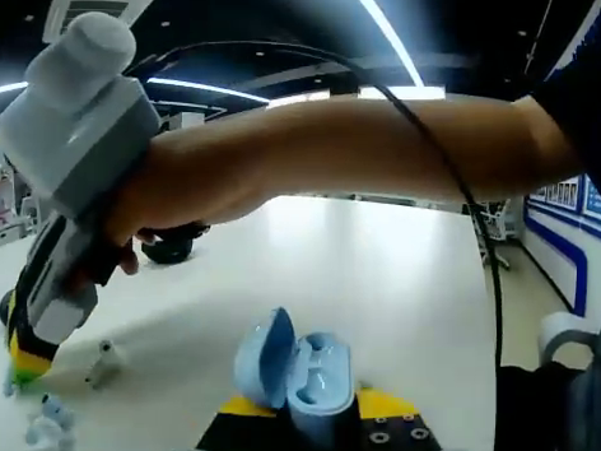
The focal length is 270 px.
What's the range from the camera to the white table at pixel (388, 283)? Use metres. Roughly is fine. 0.25 m
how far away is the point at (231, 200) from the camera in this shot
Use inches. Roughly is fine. 5 in
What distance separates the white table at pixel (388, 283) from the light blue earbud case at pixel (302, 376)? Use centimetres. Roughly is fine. 18 cm
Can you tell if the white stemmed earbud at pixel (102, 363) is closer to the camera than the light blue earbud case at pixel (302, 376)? nope
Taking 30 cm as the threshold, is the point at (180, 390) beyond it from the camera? nope
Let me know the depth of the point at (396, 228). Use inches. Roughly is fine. 19 in
